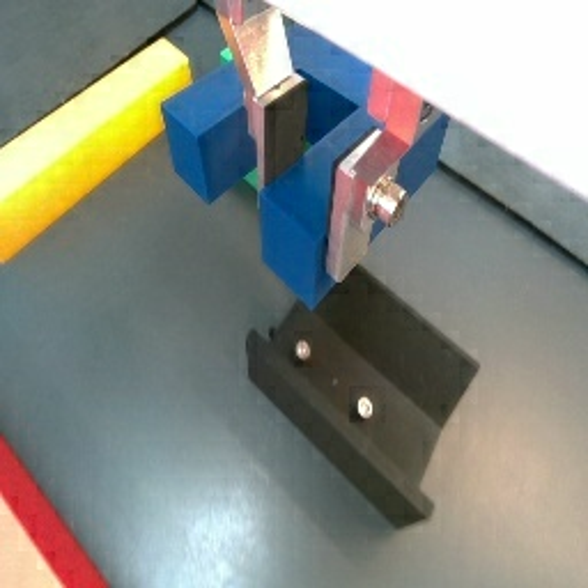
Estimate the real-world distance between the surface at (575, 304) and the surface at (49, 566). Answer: 0.37 m
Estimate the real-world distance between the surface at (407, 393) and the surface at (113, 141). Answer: 0.28 m
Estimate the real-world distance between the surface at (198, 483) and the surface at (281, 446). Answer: 0.05 m
